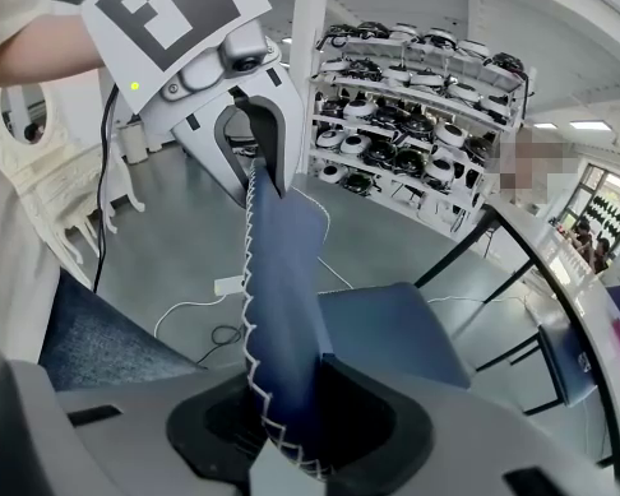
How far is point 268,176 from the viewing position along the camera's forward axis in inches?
6.79

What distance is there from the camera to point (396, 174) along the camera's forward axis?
6.174 ft

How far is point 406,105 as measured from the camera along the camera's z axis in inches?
75.52

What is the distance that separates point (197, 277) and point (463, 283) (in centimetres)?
195.9

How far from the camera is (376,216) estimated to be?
6.269 feet

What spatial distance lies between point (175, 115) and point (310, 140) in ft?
8.681

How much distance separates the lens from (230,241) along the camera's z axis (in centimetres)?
136.5

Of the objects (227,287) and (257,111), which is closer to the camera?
(257,111)

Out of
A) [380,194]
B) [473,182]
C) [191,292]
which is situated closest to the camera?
[191,292]

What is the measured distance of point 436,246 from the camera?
162.8 centimetres

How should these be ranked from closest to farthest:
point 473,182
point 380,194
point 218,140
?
point 218,140
point 473,182
point 380,194

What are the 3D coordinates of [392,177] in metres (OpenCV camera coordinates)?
(0.866, -0.749, 1.898)

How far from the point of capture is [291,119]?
0.140 metres

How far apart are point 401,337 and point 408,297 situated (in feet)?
0.590

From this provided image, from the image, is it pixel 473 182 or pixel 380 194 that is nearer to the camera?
pixel 473 182

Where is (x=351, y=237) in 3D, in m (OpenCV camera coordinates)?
(0.344, -0.087, 1.576)

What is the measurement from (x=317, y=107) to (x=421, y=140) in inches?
53.17

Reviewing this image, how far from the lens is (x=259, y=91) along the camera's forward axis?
0.120 metres

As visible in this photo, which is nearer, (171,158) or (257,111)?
(257,111)

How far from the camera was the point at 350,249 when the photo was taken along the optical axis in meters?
1.465

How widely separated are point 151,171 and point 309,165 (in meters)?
2.578

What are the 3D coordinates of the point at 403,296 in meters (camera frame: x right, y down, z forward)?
(0.308, 0.156, 0.581)

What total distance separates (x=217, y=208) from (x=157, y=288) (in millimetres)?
958
